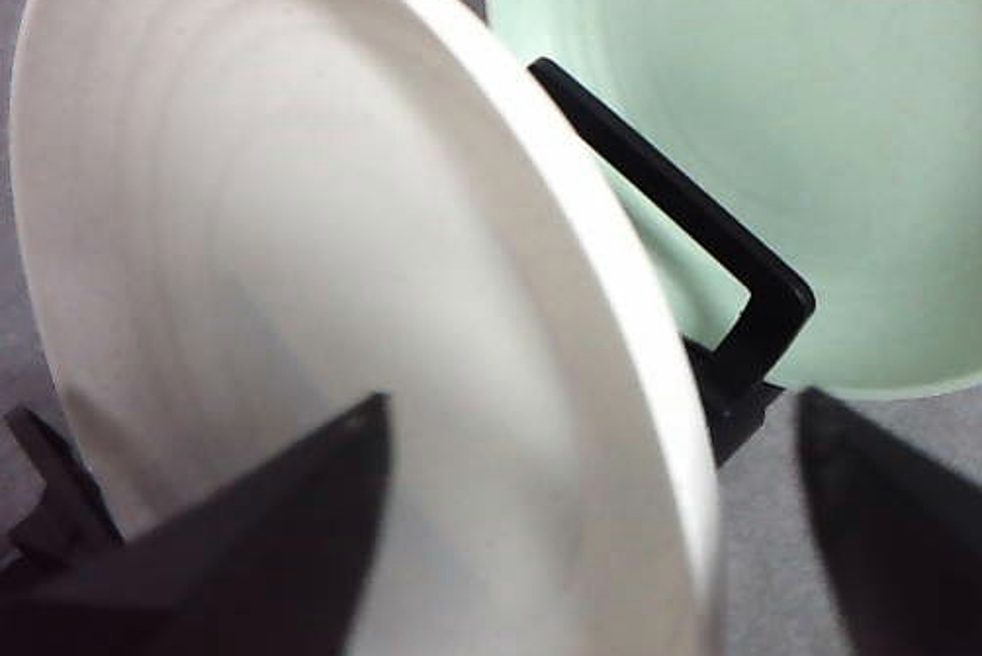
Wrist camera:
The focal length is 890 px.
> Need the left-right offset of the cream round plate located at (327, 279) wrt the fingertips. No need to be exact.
left by 2 inches
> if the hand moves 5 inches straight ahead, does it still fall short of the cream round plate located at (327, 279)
no
